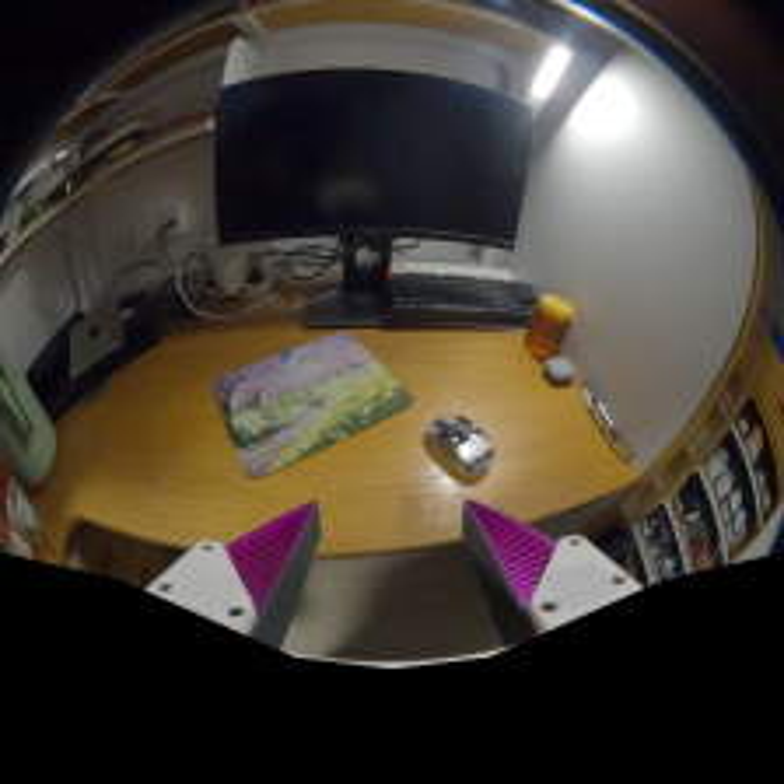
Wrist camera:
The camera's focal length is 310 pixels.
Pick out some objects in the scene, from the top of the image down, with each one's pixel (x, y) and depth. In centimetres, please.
white power adapter: [229, 274], 57.5 cm
black keyboard: [414, 299], 57.9 cm
orange bottle yellow lid: [554, 306], 51.0 cm
floral mouse pad: [278, 411], 42.1 cm
computer mouse: [456, 442], 37.8 cm

